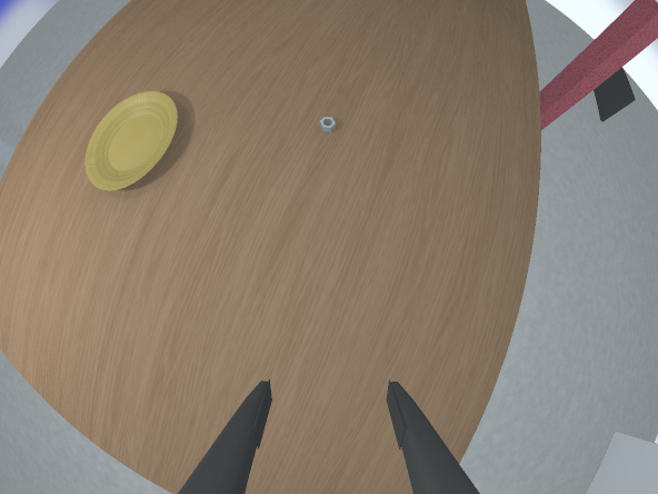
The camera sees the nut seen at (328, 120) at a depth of 38.2 centimetres.
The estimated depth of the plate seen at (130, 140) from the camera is 36.0 centimetres.
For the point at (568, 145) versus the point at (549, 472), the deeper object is the point at (568, 145).
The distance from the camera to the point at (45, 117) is 36.5 centimetres.
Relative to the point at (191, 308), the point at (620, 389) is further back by 83.0 centimetres.
